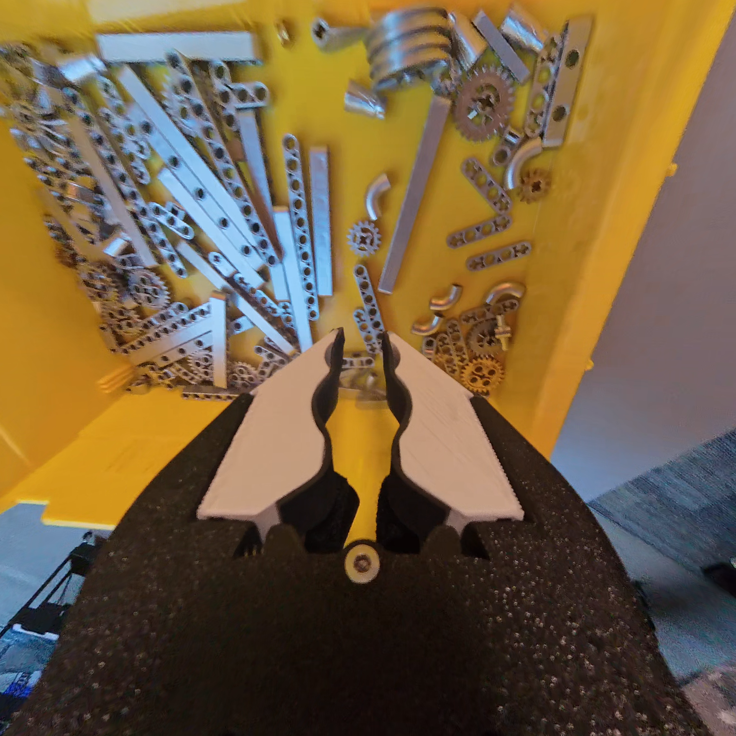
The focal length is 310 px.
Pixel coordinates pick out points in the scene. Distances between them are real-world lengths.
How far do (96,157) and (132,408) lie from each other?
5.77 inches

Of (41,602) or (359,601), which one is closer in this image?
(359,601)

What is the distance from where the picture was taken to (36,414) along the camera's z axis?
0.17m

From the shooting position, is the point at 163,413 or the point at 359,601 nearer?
the point at 359,601

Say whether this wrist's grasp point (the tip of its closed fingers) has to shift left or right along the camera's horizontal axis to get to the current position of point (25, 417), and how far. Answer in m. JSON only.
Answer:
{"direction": "left", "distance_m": 0.185}

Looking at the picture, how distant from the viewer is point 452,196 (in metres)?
0.15

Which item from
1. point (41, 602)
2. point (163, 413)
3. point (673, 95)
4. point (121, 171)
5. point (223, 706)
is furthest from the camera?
point (41, 602)

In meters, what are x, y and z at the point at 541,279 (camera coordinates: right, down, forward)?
(0.083, -0.042, 0.148)

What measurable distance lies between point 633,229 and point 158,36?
197 mm

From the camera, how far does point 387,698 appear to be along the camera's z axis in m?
0.04

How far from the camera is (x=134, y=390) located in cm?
22.1

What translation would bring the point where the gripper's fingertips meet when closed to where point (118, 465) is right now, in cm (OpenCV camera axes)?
(-14.1, 7.0, 2.2)

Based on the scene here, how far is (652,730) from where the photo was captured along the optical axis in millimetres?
37

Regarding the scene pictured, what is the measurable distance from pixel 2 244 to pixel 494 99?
238 millimetres

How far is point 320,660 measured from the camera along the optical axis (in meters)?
0.04

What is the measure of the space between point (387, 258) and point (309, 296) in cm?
4.8

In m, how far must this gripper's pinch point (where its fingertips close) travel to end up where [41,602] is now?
2.35

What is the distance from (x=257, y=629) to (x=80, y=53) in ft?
0.71

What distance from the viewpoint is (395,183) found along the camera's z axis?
147 mm

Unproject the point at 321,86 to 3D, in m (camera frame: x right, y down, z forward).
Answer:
(-0.020, -0.120, 0.132)

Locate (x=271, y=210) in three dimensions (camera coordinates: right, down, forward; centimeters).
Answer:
(-4.8, -7.8, 15.2)

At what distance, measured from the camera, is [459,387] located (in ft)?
0.33

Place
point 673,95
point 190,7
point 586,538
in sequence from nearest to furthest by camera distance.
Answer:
point 586,538 < point 673,95 < point 190,7

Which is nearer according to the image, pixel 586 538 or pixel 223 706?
pixel 223 706

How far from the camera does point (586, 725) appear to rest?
37mm

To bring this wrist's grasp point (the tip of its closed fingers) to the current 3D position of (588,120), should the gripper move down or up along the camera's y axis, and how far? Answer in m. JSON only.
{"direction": "up", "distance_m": 0.079}
